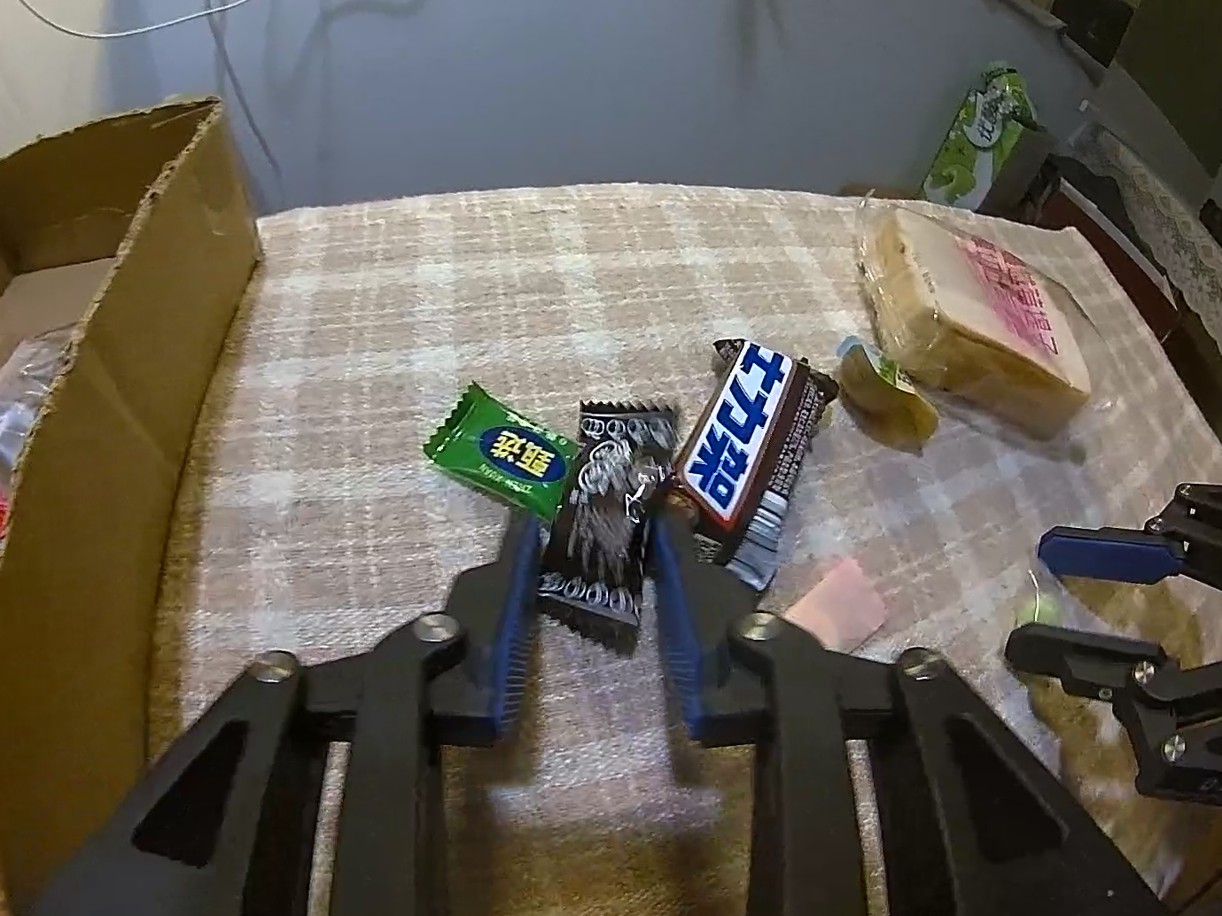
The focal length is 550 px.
<question>How far is the green packet @ (486,445) from me, looking through this camera?
a. 137 mm b. 66 mm</question>
<answer>a.</answer>
<question>Where along the depth axis is the dark chocolate bar @ (738,465), counting from the camera?
a. 76 mm b. 129 mm</question>
<answer>b.</answer>
<question>How broad is the black candy wrapper @ (590,580)?
a. 30 mm b. 20 mm</question>
<answer>b.</answer>
<question>Report the longest visible dimension of the black candy wrapper @ (590,580).
a. 58 mm b. 29 mm c. 14 mm</question>
<answer>a.</answer>
<question>Say how far the black candy wrapper @ (590,580) is from the cardboard box @ (157,221).
a. 260 mm b. 36 mm c. 69 mm d. 134 mm</question>
<answer>d.</answer>
